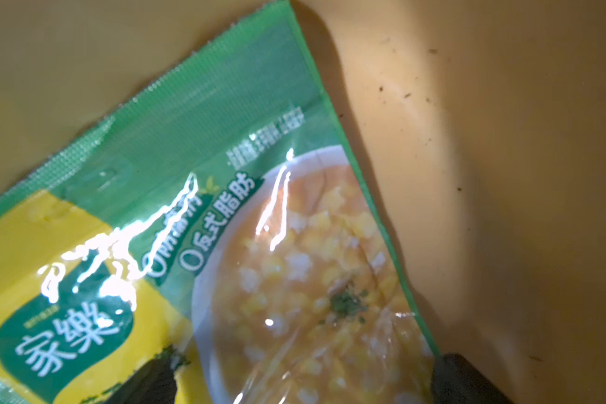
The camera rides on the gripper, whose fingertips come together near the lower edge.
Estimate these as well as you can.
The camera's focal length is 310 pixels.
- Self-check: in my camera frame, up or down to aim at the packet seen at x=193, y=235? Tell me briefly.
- Up from the camera's view.
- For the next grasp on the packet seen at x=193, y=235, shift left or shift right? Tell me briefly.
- Looks like left.
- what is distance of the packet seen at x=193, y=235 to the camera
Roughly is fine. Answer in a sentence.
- It's about 4 inches away.
